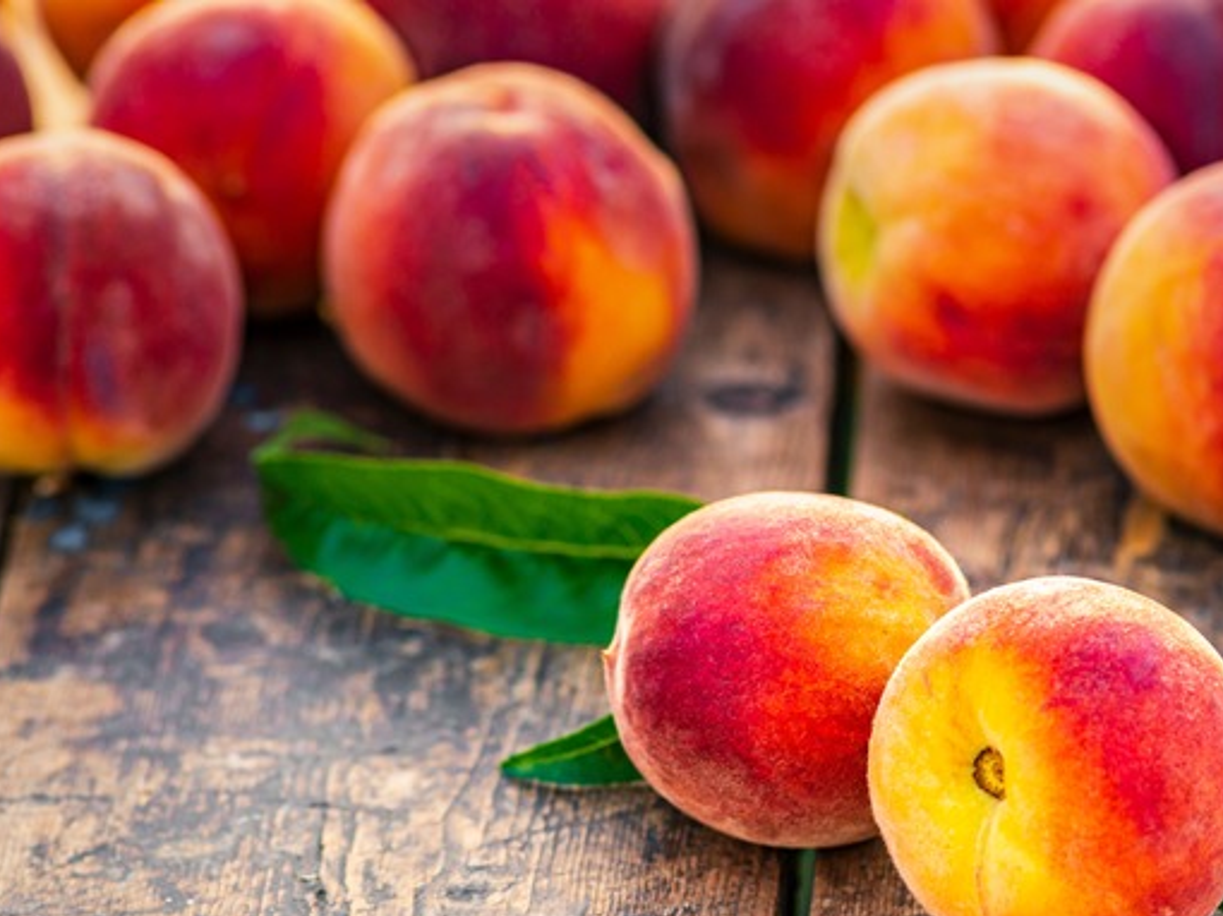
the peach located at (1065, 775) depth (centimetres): 58.4
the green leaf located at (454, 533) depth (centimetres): 71.0
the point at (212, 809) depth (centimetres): 66.2
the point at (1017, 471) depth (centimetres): 77.0
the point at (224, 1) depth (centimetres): 81.4
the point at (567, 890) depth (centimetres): 64.2
